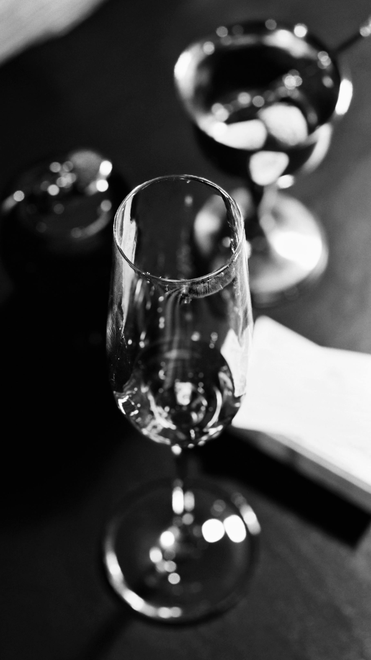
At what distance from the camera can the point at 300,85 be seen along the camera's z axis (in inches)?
21.8

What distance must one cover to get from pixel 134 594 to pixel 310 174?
14.5 inches

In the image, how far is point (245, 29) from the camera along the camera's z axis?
575 mm

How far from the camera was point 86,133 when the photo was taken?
2.20ft

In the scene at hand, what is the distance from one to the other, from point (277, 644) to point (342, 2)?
59cm

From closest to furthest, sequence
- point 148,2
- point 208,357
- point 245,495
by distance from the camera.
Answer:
point 208,357 → point 245,495 → point 148,2

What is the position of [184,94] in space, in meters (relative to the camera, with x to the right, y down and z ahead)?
(0.00, -0.17, 0.54)

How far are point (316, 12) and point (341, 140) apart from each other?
16 cm

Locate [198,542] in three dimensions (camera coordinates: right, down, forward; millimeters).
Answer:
(9, 152, 537)

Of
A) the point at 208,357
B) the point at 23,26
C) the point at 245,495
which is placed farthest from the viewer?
the point at 23,26

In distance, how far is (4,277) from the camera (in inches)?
23.6

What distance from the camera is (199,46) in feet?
1.85

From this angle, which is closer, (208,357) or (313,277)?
(208,357)

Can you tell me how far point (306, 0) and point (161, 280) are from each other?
1.75 feet

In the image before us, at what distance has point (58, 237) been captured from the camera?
0.51m

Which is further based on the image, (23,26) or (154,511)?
(23,26)

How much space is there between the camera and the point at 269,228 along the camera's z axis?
627 millimetres

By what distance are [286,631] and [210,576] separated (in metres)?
0.07

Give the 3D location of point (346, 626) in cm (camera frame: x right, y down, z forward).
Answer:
(10, 18, 47)

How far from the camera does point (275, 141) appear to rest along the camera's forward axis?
1.73 feet

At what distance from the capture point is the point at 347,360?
544 millimetres

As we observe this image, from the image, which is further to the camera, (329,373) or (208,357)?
(329,373)

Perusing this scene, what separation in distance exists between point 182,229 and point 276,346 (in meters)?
0.11
